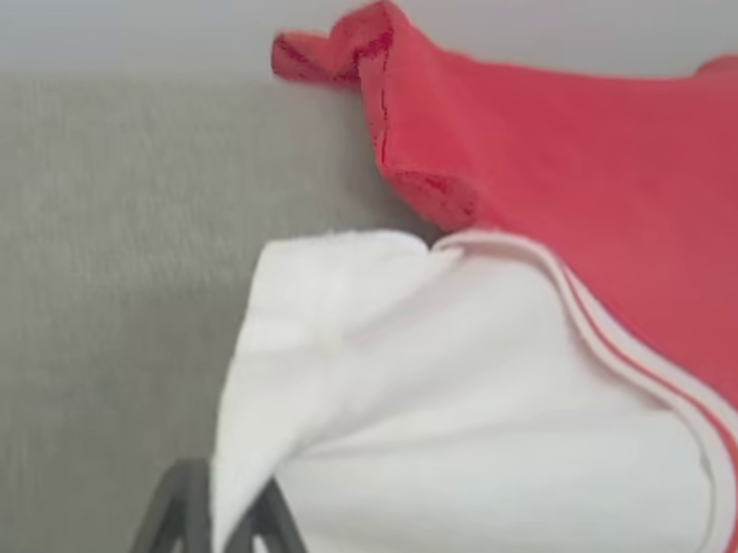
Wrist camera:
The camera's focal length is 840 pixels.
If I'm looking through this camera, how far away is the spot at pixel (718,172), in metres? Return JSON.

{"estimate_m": 0.379}

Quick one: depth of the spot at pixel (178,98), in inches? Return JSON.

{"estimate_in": 12.2}

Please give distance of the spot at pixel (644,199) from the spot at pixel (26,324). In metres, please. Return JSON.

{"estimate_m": 0.239}

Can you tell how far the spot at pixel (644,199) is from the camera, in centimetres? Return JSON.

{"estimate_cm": 35.0}

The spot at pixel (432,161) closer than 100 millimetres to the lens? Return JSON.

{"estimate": false}

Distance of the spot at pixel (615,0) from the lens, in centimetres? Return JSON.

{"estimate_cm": 49.5}

